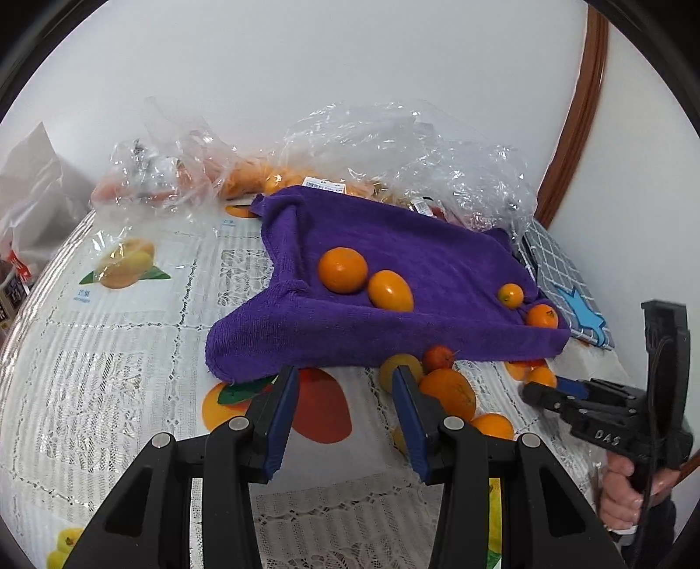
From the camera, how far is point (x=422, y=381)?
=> Roughly 6.1 inches from the viewpoint.
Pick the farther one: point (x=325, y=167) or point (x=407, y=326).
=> My answer is point (x=325, y=167).
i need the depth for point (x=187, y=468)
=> 2.4 inches from the camera.
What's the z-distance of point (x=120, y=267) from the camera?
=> About 6.5 inches from the camera.
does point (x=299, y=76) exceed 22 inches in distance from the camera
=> No
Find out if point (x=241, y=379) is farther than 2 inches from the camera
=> Yes
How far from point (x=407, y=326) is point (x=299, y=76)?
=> 16.0 inches or so.
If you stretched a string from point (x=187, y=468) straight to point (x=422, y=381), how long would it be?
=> 5.3 inches or so.
